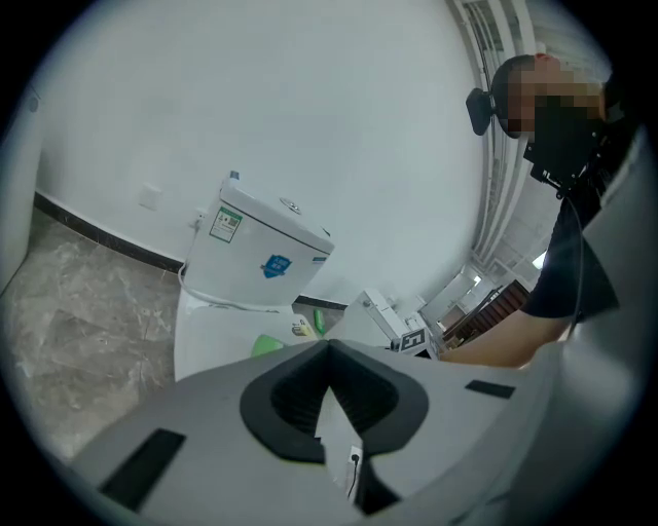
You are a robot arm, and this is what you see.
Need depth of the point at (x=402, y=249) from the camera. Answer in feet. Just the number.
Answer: 5.9
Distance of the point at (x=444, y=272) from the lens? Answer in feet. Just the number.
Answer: 12.1
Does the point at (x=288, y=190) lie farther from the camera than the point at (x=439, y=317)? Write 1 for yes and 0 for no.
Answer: 0
